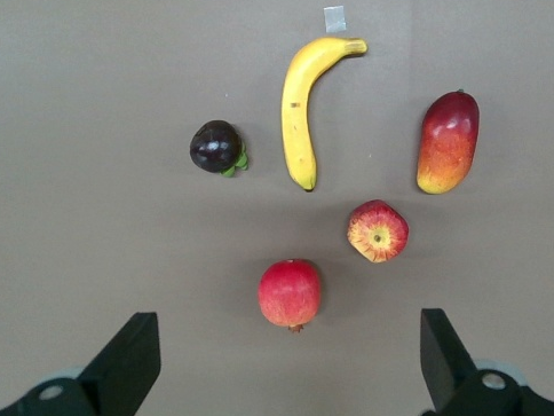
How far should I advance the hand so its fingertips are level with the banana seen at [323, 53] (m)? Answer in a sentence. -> The along-axis distance from the fingertips to the banana seen at [323, 53] works out to 0.362 meters.
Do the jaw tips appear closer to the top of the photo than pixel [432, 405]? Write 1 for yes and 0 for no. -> 1.
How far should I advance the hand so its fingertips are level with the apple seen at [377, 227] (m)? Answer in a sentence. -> The along-axis distance from the fingertips to the apple seen at [377, 227] works out to 0.336 meters.
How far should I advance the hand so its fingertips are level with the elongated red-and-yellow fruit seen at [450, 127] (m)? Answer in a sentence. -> The along-axis distance from the fingertips to the elongated red-and-yellow fruit seen at [450, 127] works out to 0.329 meters.
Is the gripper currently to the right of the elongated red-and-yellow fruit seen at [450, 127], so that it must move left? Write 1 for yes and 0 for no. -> 0
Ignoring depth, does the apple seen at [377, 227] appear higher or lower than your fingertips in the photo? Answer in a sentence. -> The apple seen at [377, 227] is higher in the photo.
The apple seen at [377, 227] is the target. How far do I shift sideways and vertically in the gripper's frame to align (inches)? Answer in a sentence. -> The in-plane displacement from the gripper axis to the apple seen at [377, 227] amounts to 2.9 inches to the right and 2.0 inches down.
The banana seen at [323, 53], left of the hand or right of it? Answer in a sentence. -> From the hand's current position, the banana seen at [323, 53] is to the right.
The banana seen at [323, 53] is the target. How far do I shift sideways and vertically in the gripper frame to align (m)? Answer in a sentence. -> To line the gripper up with the banana seen at [323, 53] in its own frame, it should move 0.013 meters to the right and 0.146 meters up.
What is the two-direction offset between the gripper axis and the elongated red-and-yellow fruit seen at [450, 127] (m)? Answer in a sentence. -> To center the elongated red-and-yellow fruit seen at [450, 127] on the tool axis, the gripper moves 0.152 meters to the right and 0.061 meters up.
